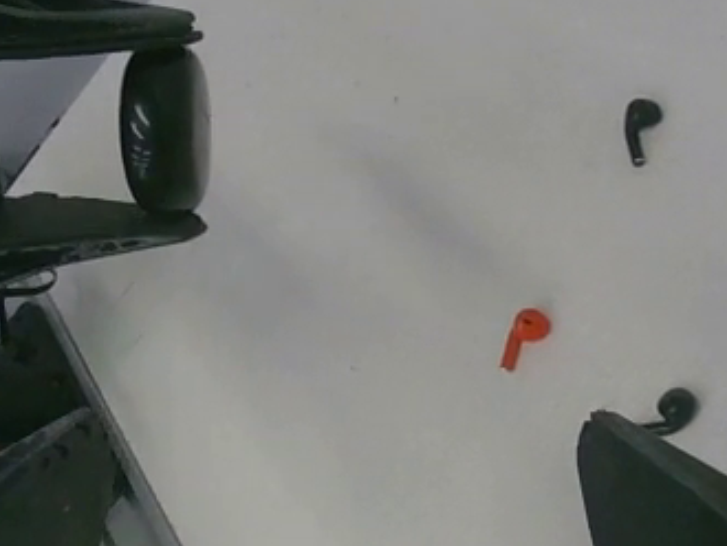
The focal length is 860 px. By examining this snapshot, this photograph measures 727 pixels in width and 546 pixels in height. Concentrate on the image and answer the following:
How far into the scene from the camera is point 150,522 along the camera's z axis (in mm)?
508

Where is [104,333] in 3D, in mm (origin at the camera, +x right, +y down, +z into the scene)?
(-180, 43, 593)

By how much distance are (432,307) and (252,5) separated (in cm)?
29.7

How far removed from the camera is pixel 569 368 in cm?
39.3

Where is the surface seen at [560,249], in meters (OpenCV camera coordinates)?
(0.095, -0.011, 0.417)

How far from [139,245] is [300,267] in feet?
0.875

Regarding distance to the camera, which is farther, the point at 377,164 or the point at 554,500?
the point at 377,164

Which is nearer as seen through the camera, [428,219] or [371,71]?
[428,219]

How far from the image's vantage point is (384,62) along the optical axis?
52.9 cm

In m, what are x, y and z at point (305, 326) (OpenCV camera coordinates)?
(-0.034, 0.031, 0.491)

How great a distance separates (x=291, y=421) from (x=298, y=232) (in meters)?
0.117

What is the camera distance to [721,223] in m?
0.378

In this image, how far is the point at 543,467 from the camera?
0.383 metres

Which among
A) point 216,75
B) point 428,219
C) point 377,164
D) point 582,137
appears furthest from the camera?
point 216,75

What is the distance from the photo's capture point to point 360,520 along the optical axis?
42.6 centimetres

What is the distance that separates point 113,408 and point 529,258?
0.299 m

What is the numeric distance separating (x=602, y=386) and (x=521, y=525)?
72 millimetres

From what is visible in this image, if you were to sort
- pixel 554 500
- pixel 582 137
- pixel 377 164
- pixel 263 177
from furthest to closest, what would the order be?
pixel 263 177 > pixel 377 164 > pixel 582 137 > pixel 554 500

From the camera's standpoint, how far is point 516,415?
0.400 metres

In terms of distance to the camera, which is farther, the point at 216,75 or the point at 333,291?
the point at 216,75

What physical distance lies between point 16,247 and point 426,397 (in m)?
0.245

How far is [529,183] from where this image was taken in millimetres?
441

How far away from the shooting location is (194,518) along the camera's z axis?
0.489 metres
